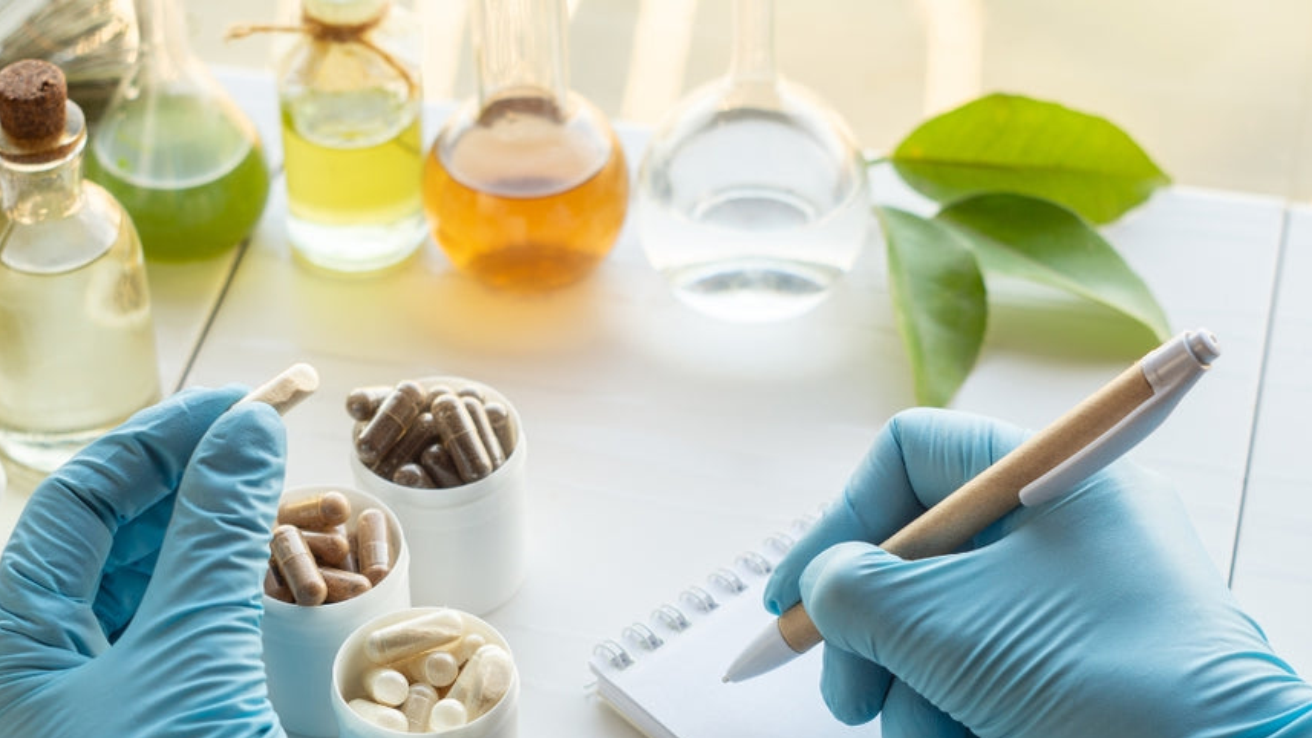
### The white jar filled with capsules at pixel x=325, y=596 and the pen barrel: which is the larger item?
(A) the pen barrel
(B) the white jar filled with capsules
(A)

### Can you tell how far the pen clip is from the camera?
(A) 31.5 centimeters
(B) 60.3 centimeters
(B)

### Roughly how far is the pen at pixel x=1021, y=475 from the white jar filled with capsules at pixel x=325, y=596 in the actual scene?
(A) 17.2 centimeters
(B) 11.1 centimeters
(A)

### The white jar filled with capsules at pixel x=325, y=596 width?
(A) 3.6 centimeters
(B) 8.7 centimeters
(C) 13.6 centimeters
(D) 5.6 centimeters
(A)

